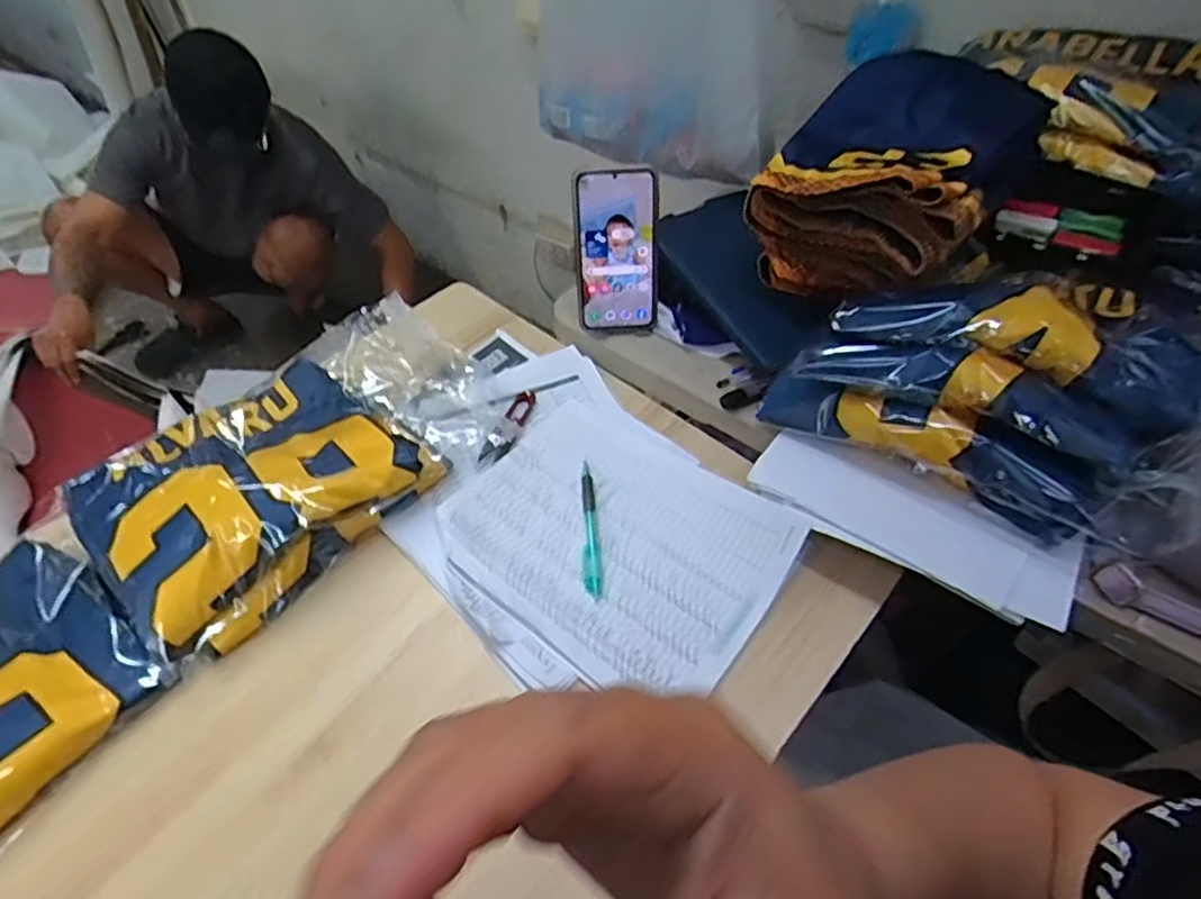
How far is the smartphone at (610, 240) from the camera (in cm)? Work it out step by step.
Opposite edges: (615, 169), (615, 333)
Actual span across the line of sight ≈ 16.5 cm
Apparent span = 333 − 169 = 164 px
Focal length ≈ 700 px
Depth = focal length × actual span ÷ apparent span = 700 × 16.5 ÷ 164 = 70.4 cm
